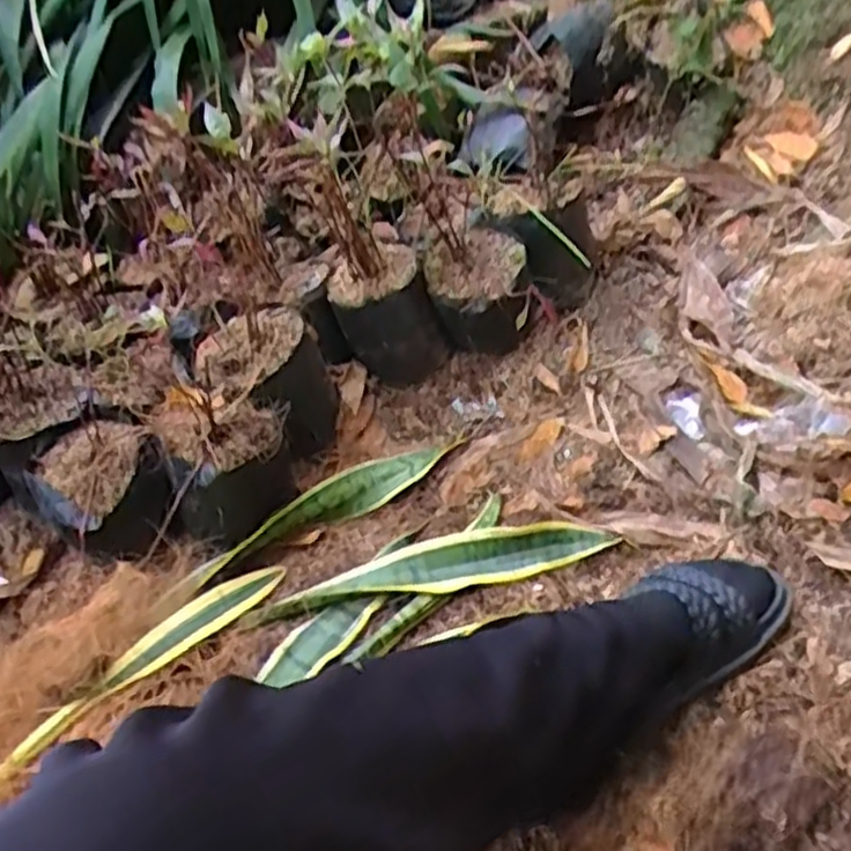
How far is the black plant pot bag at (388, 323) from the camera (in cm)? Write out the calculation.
Edge pixels: (378, 243), (428, 376)
True size ≈ 15.5 cm
Size in the image = sqrt((428 - 378)^2 + (376 - 243)^2) = 142 px
Focal length ≈ 830 px
Distance = focal length * true size / size in the image = 830 * 15.5 / 142 = 90.6 cm
